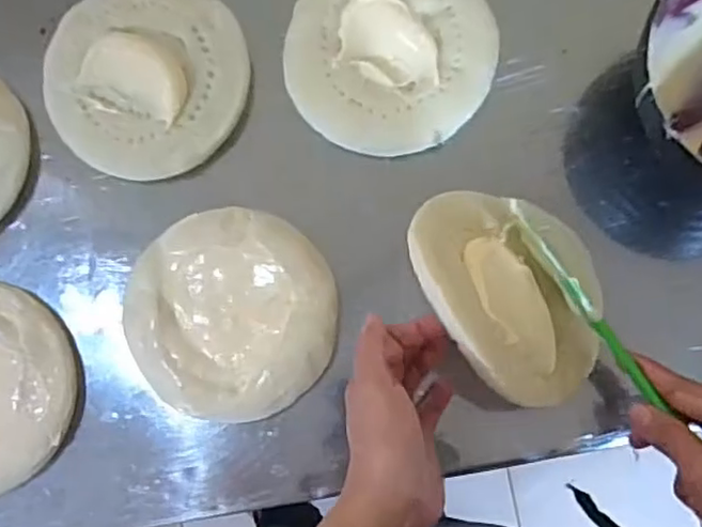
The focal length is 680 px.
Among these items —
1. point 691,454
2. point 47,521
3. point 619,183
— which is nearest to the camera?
point 691,454

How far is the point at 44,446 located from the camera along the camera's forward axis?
45.8 cm

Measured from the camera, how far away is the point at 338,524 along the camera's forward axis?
32.7 cm

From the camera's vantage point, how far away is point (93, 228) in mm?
496

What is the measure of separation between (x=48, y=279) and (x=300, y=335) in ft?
0.635

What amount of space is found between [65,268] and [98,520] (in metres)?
0.186

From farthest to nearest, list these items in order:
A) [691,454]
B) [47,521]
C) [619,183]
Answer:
[619,183] → [47,521] → [691,454]

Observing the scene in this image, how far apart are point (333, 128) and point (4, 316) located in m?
0.269

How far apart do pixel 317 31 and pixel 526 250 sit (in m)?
0.214

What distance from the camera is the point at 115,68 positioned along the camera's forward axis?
496 millimetres

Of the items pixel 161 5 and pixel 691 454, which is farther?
pixel 161 5

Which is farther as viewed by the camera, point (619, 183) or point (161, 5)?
point (619, 183)

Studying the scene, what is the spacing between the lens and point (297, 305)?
46.9cm

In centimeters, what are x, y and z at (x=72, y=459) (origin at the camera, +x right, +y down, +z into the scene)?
(-20.2, 14.1, 46.9)

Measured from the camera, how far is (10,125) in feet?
1.625

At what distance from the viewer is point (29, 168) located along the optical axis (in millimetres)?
494

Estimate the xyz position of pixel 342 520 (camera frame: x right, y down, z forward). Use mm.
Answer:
(-4, 127, 327)

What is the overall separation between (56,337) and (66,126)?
155 millimetres

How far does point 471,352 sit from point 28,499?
0.331m

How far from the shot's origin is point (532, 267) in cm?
44.9

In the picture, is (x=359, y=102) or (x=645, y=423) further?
(x=359, y=102)

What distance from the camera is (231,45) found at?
0.504 m

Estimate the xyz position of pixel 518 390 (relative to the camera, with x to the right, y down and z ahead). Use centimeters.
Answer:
(9.8, 7.6, 40.5)
